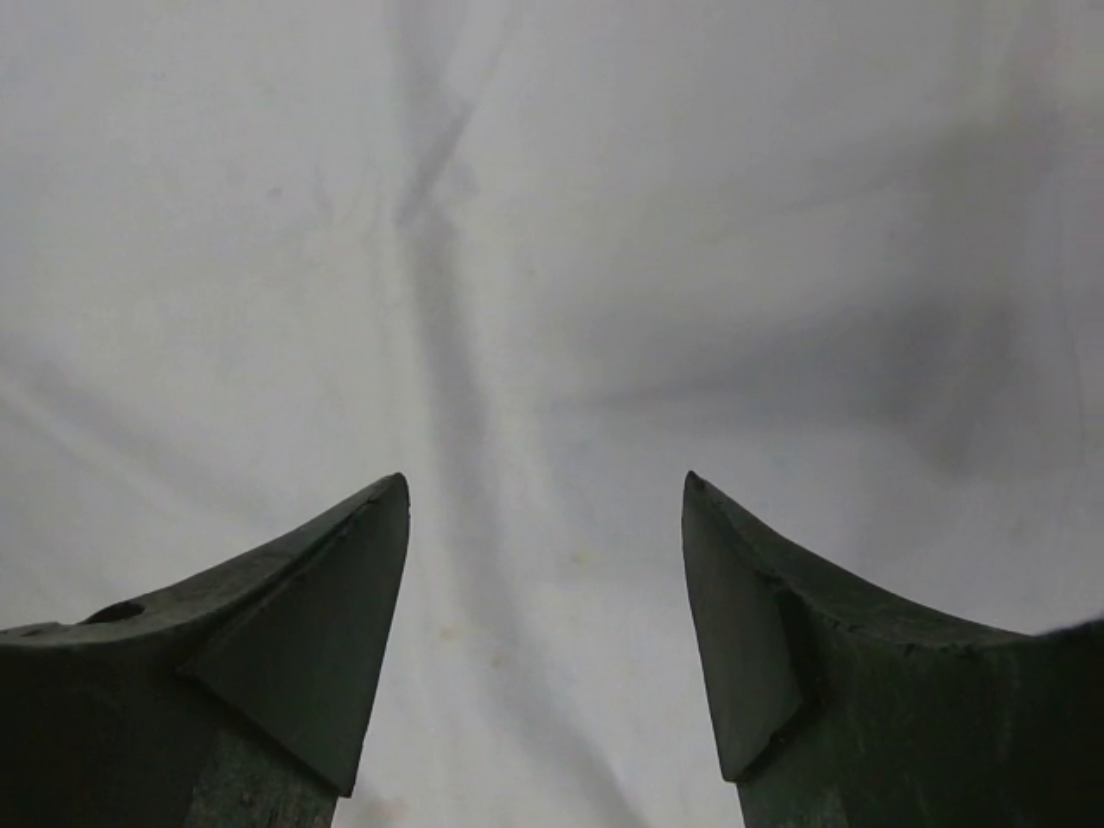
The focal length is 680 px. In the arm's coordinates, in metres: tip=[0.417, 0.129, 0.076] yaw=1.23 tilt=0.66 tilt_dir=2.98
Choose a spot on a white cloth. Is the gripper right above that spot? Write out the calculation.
White cloth: at (542, 257)
Going straight down, the gripper lands at: (578, 427)
Offset right in the picture ≈ -0.010 m
Offset up in the picture ≈ 0.050 m
Picture right, in the arm's axes = (cos(yaw), sin(yaw)) = (cos(1.23), sin(1.23)) = (0.334, 0.942)
Picture up, in the arm's axes = (-sin(yaw), cos(yaw)) = (-0.942, 0.334)
Move = offset right × picture right + offset up × picture up = -0.010 × (0.334, 0.942) + 0.050 × (-0.942, 0.334) = (-0.050, 0.007) m
Target = tip + move = (0.417, 0.129) + (-0.050, 0.007) = (0.367, 0.136) m
Length of the move = √((-0.050)² + 0.007²) = 0.050 m
Lined up (within 0.02 m)? 0.050 ≥ 0.02, so no
